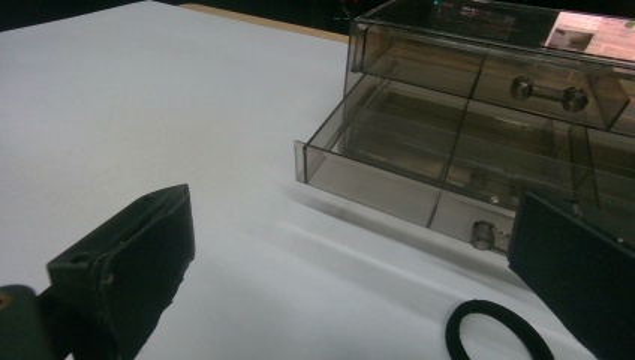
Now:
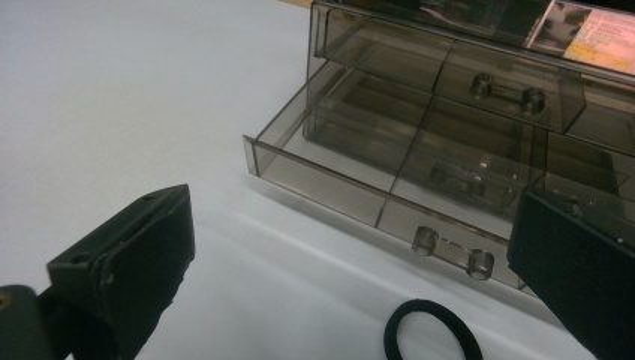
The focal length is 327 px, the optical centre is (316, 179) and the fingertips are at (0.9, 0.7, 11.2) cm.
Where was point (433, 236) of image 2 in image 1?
[491, 229]
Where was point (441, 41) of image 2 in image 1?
[474, 49]
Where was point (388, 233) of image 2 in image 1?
[441, 232]
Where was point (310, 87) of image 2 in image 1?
[348, 102]
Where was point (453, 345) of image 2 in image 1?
[519, 347]
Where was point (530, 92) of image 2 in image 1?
[571, 90]
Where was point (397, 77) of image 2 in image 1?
[433, 86]
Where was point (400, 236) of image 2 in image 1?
[454, 235]
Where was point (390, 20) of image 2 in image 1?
[425, 32]
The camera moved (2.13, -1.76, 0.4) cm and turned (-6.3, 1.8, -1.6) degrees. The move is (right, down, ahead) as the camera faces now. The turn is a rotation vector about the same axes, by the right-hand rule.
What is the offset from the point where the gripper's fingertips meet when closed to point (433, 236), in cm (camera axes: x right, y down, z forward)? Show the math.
Same point in image 1: (491, 229)
Lens distortion: small
With the camera's turn undone = (491, 229) rotated by (6.3, -1.8, 1.6) degrees = (475, 197)
Parallax in x = 475 − 433 = 42 px
Pixels from centre = 475 − 316 = 159 px
Depth = (focal length × move right − pixels from centre × move ahead) ÷ parallax = (327 × 2.13 − 159 × 0.4) ÷ 42 = (696.51 − 63.6) ÷ 42 = 632.91 ÷ 42 = 15.1 cm
Right of the camera = (x − centre x) × depth ÷ focal length = (433 − 316) × 15.1 ÷ 327 = 5.4 cm
Down from the camera = (y − centre y) × depth ÷ focal length = (236 − 179) × 15.1 ÷ 327 = 2.6 cm
Offset = (right, down, depth) − fingertips = (5.4, 2.6, 15.1) − (0.9, 0.7, 11.2) = (4.5, 1.9, 3.9) cm
Would the fingertips close on that exact spot? no
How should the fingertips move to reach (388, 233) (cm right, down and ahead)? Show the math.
Same point in image 1: (441, 232)
Lens distortion: small
With the camera's turn undone = (441, 232) rotated by (6.3, -1.8, 1.6) degrees = (427, 198)
Parallax in x = 427 − 388 = 39 px
Pixels from centre = 427 − 316 = 111 px
Depth = (focal length × move right − pixels from centre × move ahead) ÷ parallax = (327 × 2.13 − 111 × 0.4) ÷ 39 = (696.51 − 44.4) ÷ 39 = 652.11 ÷ 39 = 16.7 cm
Right of the camera = (x − centre x) × depth ÷ focal length = (388 − 316) × 16.7 ÷ 327 = 3.7 cm
Down from the camera = (y − centre y) × depth ÷ focal length = (233 − 179) × 16.7 ÷ 327 = 2.8 cm
Offset = (right, down, depth) − fingertips = (3.7, 2.8, 16.7) − (0.9, 0.7, 11.2) = (2.8, 2.1, 5.5) cm
Would the fingertips close on that exact spot? no
